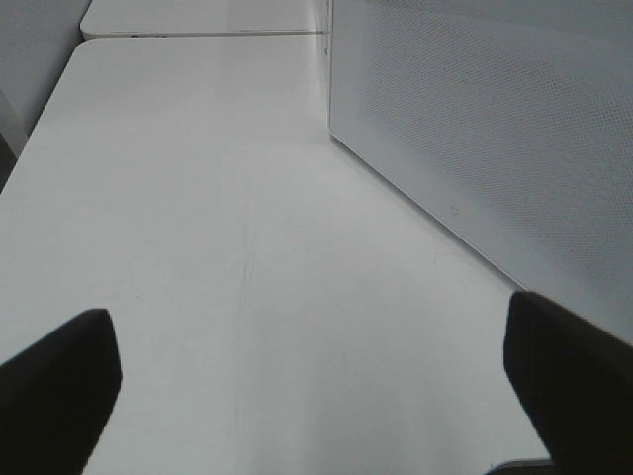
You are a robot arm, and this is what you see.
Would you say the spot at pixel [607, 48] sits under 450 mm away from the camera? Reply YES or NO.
YES
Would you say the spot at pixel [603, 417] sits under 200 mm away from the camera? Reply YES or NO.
YES
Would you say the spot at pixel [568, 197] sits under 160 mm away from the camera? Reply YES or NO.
NO
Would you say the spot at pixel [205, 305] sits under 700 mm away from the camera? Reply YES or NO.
YES
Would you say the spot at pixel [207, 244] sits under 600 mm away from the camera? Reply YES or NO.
YES
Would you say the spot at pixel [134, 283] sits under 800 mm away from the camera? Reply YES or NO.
YES
